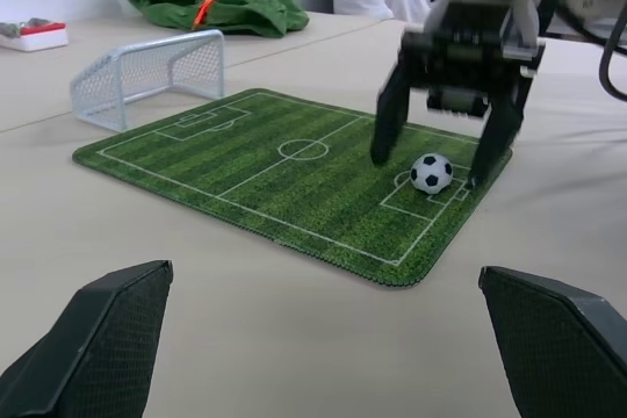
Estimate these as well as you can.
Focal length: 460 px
Prompt: For my lab report, what is the width of the ball seen at (432,168) in meters? A rough figure will do.
Response: approximately 0.02 metres

Prompt: Which sits closer to the camera, the ball seen at (432,168) or the goal seen at (182,63), in this frame?
Response: the ball

